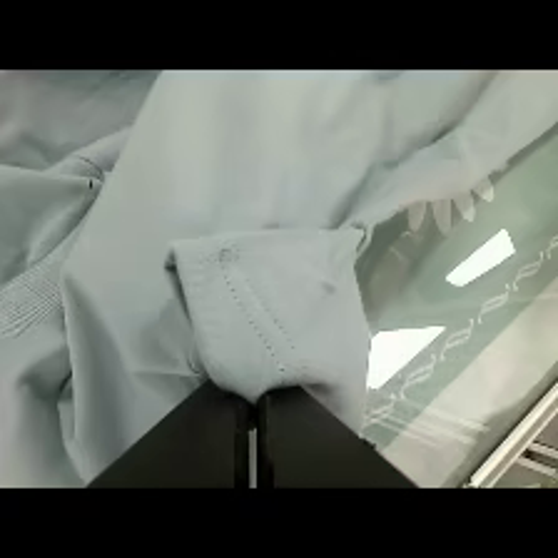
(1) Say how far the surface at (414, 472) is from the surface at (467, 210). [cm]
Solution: about 15.3 centimeters
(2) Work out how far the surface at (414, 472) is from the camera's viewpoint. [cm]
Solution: about 33.6 centimeters
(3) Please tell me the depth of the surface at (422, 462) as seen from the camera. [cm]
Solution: about 33.8 centimeters
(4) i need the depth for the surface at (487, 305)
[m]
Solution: about 0.358 meters
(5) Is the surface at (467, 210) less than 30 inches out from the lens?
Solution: yes
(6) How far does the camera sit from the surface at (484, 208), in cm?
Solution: about 35.3 centimeters
